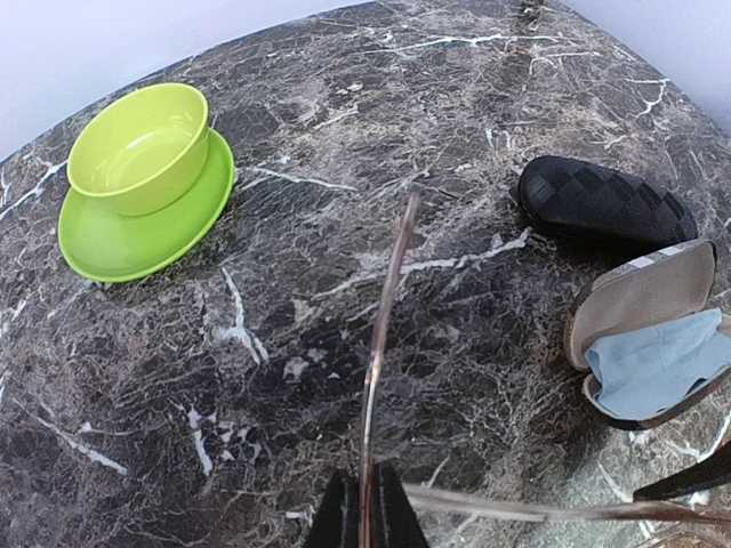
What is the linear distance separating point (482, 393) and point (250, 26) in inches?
18.49

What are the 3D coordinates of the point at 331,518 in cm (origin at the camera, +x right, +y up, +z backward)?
(-0.5, -4.9, -6.8)

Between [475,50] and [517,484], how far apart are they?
0.412 m

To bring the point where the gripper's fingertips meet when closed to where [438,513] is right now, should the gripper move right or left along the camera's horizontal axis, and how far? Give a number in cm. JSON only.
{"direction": "right", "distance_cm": 4.1}

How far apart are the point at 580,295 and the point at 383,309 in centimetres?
11.3

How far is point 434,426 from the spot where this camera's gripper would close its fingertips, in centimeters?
12.0

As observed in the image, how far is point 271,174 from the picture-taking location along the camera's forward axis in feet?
0.929

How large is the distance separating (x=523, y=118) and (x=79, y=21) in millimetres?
464

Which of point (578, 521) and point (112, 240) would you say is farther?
point (112, 240)

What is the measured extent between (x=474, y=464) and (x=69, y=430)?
25.0 cm

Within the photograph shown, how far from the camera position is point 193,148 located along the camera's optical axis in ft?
0.749

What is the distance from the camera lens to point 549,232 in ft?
0.816

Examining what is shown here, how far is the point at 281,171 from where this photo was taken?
284mm

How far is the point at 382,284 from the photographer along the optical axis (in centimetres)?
24.1

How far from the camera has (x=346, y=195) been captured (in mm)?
273

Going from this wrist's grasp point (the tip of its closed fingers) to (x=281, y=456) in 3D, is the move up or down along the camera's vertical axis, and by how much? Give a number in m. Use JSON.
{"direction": "down", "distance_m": 0.043}

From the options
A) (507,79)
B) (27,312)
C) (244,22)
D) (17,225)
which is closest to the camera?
(27,312)

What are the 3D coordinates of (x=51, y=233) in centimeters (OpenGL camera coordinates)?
(-25.8, 3.6, -26.3)

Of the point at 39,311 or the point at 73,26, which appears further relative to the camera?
the point at 73,26

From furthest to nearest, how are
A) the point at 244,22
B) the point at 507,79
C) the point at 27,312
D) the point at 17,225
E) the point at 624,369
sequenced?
the point at 244,22, the point at 507,79, the point at 17,225, the point at 27,312, the point at 624,369

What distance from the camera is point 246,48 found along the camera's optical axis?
37.3 cm

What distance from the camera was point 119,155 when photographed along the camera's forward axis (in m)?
0.268

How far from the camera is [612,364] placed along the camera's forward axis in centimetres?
19.5

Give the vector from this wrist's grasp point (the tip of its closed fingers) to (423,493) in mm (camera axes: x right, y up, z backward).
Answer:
(33, -62, -92)

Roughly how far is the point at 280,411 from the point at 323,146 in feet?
0.653

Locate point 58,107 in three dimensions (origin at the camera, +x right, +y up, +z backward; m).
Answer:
(-0.350, 0.197, -0.341)

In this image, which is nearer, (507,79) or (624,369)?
(624,369)
